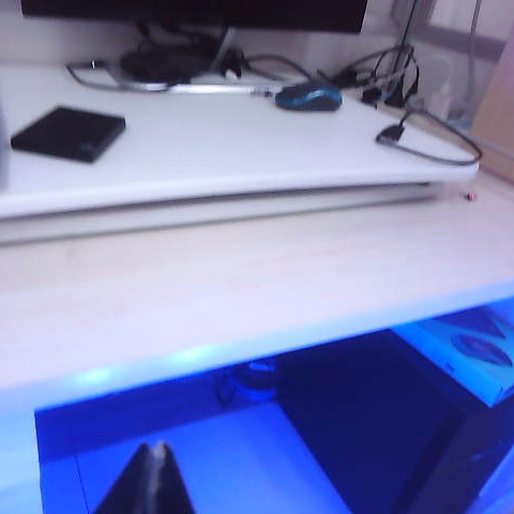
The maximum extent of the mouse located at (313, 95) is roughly 3.6 in.
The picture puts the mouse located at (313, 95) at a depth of 26.9 in.
